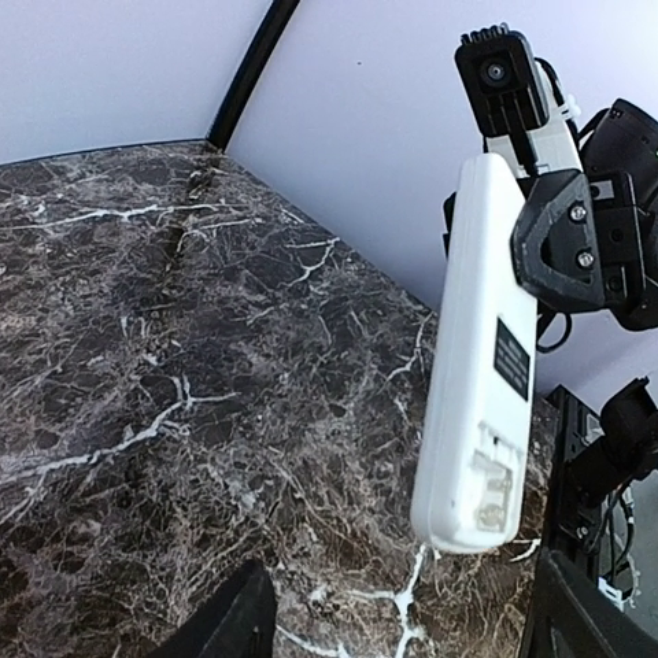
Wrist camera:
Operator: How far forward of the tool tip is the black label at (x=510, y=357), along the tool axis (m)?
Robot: 0.066 meters
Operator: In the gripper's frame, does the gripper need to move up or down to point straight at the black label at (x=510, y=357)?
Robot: up
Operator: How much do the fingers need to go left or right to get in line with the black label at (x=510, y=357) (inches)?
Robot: 1.3 inches right
